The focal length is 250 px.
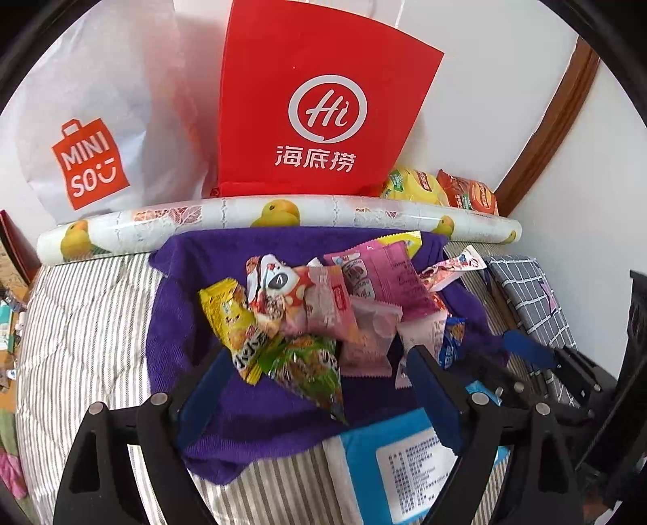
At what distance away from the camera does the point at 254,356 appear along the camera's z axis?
0.621 ft

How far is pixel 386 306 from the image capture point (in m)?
0.222

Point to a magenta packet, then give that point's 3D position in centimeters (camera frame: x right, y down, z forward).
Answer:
[387, 278], at (6.3, -0.2, 22.4)

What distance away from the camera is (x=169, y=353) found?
155 millimetres

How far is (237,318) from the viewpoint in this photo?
0.174m

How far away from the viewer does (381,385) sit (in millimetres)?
213

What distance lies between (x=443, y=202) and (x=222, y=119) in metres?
0.388

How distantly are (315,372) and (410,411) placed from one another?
77 mm

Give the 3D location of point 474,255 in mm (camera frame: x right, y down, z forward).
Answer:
(206, -34, 284)

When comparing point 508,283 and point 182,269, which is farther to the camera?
point 508,283

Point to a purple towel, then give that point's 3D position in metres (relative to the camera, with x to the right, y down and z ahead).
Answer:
(182, 315), at (-0.111, 0.028, 0.178)

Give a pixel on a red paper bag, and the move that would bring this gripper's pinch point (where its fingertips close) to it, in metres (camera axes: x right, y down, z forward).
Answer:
(319,105), offset (0.000, -0.214, 0.078)

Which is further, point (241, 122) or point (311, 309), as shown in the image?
point (241, 122)

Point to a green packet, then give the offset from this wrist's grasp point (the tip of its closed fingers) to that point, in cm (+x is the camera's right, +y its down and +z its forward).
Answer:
(311,368), offset (-0.5, 2.1, 2.2)

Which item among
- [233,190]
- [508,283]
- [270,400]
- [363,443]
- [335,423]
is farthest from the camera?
[508,283]

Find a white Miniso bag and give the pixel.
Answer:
[89,158]

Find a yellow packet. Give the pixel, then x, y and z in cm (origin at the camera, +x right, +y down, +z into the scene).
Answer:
[230, 311], at (-6.5, 2.2, 17.2)

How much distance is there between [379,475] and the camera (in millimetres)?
120

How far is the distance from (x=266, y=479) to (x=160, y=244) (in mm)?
246

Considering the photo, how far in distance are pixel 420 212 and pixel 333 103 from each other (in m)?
0.186

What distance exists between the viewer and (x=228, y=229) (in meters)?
0.241

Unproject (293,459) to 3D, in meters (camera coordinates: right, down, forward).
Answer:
(-0.021, 0.144, 0.162)

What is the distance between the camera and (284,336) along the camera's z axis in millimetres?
171
